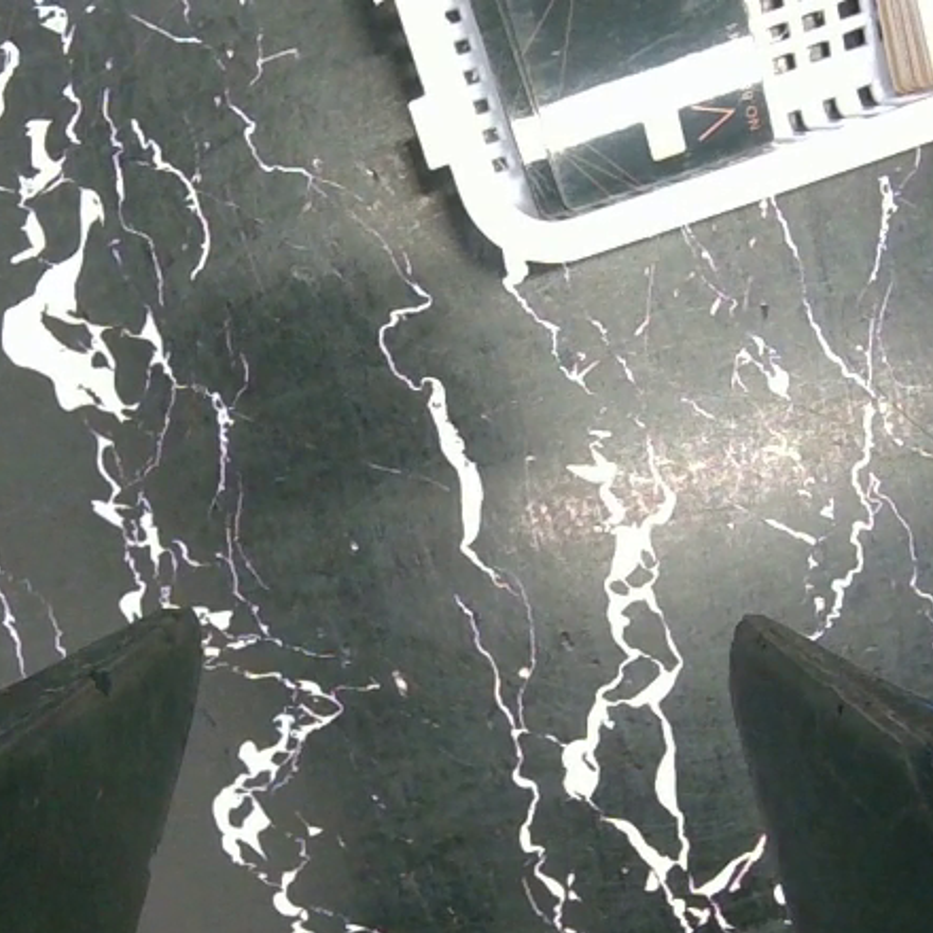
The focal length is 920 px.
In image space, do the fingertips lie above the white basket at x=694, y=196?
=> No.
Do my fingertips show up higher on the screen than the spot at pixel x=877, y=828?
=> Yes.
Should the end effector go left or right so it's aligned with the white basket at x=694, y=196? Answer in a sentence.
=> Relative to the gripper, the white basket at x=694, y=196 is on the right.
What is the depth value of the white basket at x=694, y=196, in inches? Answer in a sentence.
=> The white basket at x=694, y=196 has a depth from the camera of 8.0in.
